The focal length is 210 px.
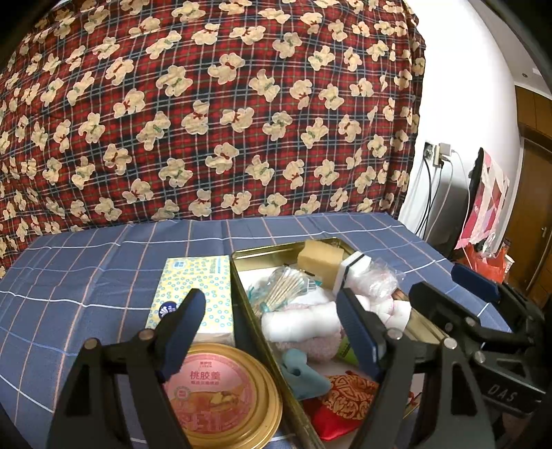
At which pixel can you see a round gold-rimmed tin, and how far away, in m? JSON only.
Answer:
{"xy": [220, 400], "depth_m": 0.120}

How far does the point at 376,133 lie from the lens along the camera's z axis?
527mm

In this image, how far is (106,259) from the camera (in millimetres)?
321

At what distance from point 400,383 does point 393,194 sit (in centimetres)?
71.0

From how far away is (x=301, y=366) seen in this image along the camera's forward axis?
0.129 metres

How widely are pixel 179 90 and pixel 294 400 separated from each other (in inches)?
20.11

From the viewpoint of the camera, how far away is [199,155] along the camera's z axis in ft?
1.387

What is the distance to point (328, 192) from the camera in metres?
0.580

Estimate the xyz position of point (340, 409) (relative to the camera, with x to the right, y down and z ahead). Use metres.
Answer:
(0.055, 0.136, 0.117)

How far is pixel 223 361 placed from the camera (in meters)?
0.153

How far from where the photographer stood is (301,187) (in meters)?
0.553

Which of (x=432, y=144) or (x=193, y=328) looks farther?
(x=432, y=144)

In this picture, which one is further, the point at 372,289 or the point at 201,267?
the point at 201,267

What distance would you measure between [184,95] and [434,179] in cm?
95.2

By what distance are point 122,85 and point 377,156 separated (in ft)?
2.309

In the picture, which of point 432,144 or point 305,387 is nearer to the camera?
point 305,387

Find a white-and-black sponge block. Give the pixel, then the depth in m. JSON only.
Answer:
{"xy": [351, 267], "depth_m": 0.267}

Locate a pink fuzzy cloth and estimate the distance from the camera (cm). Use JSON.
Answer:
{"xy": [318, 347], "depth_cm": 18.9}

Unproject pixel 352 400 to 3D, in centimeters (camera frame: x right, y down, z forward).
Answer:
(6.7, 13.4, 12.3)

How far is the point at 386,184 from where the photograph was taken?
62.4cm

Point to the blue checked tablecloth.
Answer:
(86, 276)
